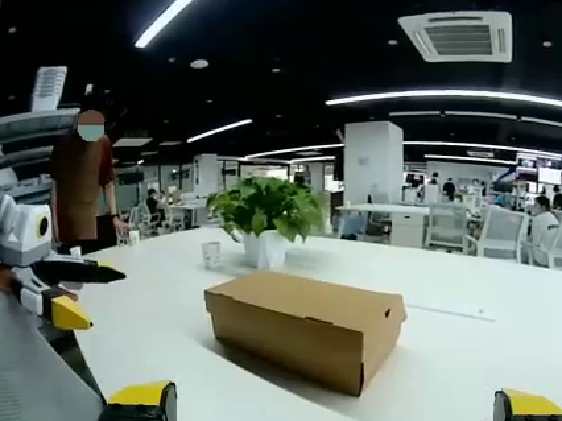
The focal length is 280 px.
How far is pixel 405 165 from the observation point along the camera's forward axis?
5985 millimetres

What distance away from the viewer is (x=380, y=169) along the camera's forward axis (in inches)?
219.20

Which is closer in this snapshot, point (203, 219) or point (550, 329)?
point (550, 329)

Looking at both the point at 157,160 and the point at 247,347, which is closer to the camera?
the point at 247,347

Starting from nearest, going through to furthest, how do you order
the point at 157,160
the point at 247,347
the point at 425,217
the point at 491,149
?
1. the point at 247,347
2. the point at 425,217
3. the point at 491,149
4. the point at 157,160

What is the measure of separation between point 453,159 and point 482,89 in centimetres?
259.4

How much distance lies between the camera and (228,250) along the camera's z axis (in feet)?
3.98

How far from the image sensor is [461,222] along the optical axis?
9.150ft

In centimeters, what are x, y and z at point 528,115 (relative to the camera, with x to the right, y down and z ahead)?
(447.4, -214.6, 355.6)

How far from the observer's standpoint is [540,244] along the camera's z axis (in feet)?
6.19

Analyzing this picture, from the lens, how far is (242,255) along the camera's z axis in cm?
111.6

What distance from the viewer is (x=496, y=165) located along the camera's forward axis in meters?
4.92

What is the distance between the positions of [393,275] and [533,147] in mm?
6652

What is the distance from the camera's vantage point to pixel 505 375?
0.25 m

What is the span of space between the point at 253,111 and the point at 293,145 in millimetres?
1293

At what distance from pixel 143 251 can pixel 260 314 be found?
1.18 m

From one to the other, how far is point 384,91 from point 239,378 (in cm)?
445.9

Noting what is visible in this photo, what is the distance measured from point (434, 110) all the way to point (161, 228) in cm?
632.7

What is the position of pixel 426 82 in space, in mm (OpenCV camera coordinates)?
(1953, -1957, 3339)

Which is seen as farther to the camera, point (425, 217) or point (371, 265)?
point (425, 217)

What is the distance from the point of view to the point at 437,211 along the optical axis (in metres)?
3.00

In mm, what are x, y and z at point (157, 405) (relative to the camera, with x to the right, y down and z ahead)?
(-51, 69, 79)

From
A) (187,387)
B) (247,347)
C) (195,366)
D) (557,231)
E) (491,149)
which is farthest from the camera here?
(491,149)
